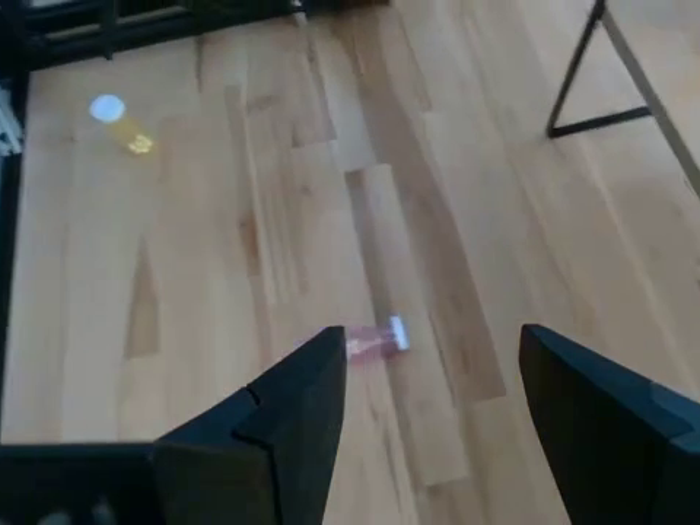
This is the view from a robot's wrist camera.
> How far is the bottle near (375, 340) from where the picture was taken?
Around 15.0 in.
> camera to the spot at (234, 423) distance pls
Its depth is about 2.5 in.
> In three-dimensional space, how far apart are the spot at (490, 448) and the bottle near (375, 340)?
They're about 4.7 in apart.
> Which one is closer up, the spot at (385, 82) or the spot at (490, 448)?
Should be the spot at (490, 448).
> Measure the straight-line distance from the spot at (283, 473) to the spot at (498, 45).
Straight line: 20.3 in.
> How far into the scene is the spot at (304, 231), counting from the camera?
Maybe 17.0 in.
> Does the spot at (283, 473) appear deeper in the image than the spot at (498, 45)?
No
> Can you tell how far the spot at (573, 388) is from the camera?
Roughly 3.0 in.
